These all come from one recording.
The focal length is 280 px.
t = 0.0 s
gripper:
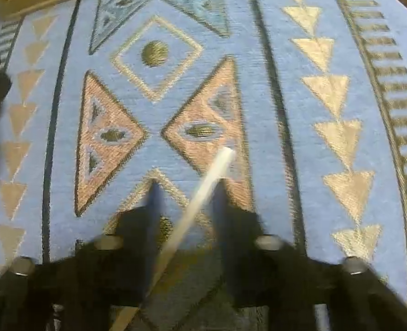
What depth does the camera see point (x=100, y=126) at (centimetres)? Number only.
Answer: 15
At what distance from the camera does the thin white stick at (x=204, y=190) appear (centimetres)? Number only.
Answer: 14
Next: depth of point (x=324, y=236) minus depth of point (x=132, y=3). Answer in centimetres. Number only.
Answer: -5
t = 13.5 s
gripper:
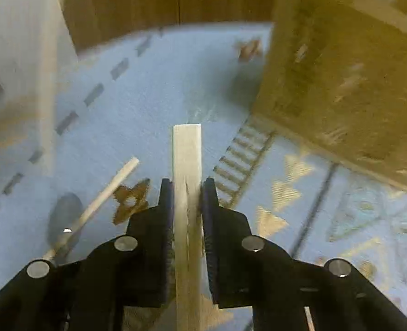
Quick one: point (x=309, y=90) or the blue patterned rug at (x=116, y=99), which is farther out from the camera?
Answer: blue patterned rug at (x=116, y=99)
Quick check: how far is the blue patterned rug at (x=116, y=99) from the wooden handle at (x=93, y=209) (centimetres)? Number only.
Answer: 11
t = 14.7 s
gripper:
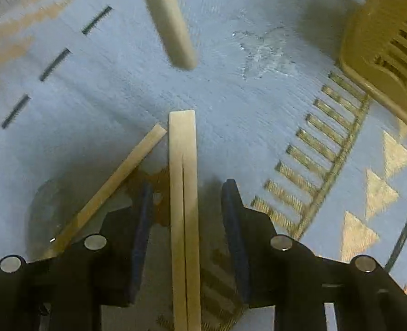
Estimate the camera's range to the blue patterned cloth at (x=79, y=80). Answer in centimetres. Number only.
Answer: 15
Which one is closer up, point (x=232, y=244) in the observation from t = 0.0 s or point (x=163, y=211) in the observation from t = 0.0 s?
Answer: point (x=232, y=244) in the observation from t = 0.0 s
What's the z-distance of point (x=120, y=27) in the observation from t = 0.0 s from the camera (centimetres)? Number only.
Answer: 17
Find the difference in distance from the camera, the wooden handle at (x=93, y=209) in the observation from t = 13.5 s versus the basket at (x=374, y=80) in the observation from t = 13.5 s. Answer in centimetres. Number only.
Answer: 7
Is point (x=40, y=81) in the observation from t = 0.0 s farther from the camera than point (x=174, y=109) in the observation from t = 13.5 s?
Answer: no
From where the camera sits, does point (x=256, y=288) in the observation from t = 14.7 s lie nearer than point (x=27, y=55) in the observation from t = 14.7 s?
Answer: yes
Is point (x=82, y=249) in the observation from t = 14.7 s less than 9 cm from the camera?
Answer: yes
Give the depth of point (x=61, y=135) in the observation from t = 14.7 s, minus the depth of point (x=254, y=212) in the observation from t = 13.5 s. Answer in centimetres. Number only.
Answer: -8
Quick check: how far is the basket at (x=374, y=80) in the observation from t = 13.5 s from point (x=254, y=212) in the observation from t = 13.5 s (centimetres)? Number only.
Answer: 13
